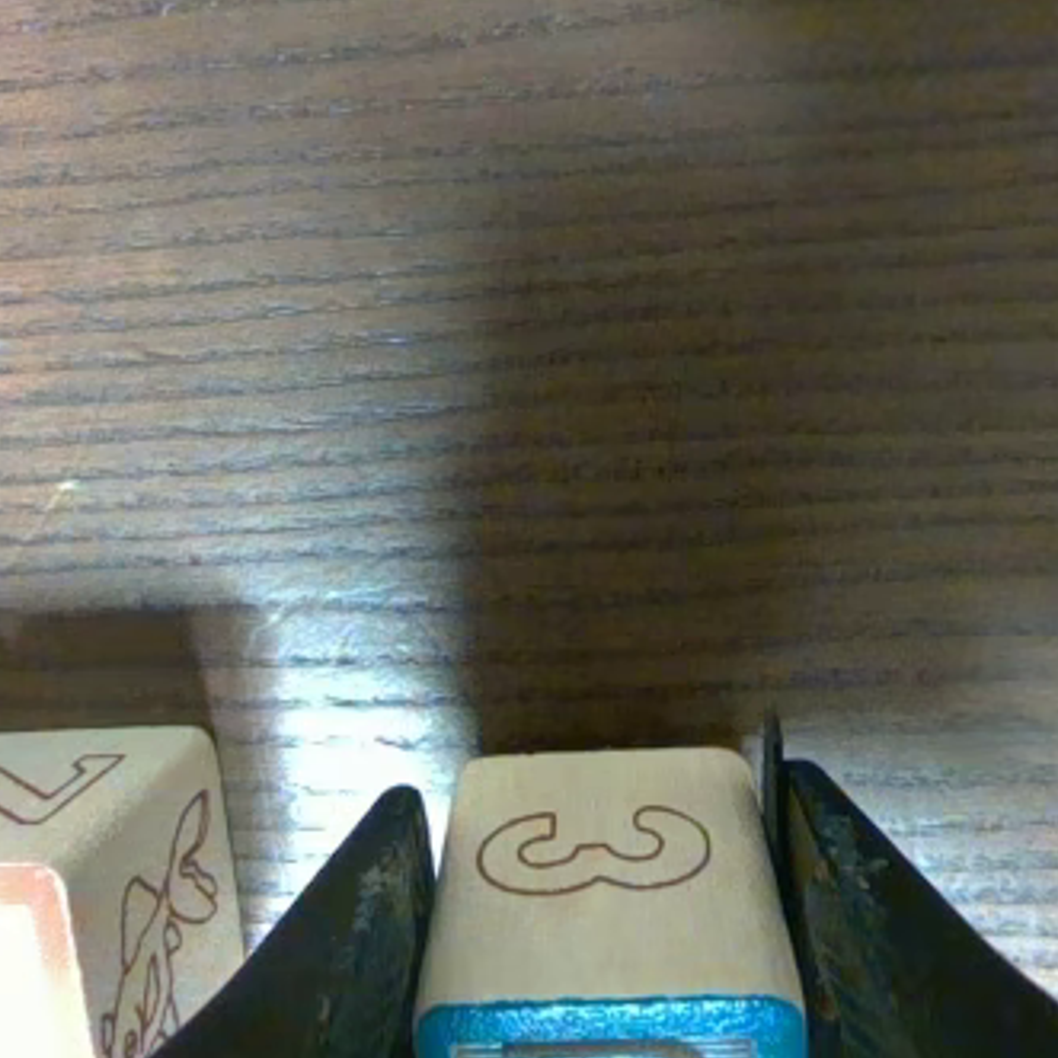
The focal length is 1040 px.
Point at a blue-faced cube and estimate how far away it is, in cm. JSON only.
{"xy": [602, 861], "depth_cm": 8.6}
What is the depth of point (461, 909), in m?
0.082
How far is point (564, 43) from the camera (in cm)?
10.0
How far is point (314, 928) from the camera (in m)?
0.069
